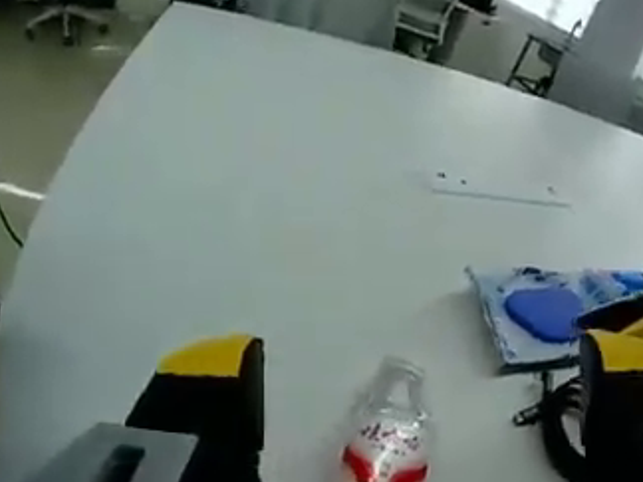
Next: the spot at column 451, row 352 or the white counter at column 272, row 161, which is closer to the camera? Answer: The spot at column 451, row 352
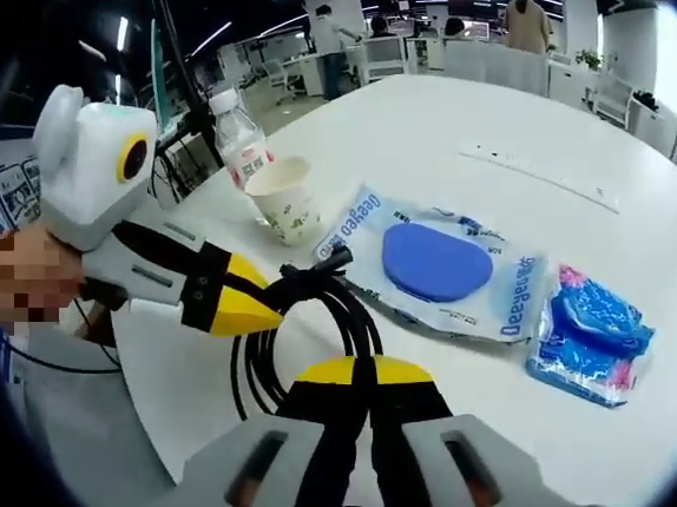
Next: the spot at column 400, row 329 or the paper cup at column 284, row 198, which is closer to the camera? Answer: The spot at column 400, row 329
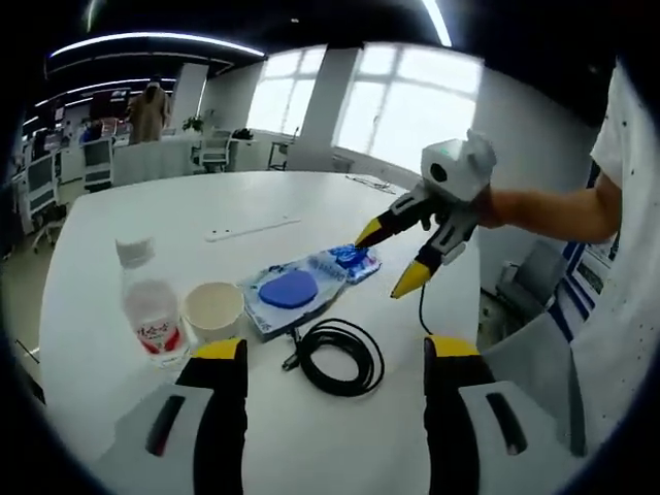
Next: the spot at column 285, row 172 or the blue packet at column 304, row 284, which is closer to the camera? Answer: The blue packet at column 304, row 284
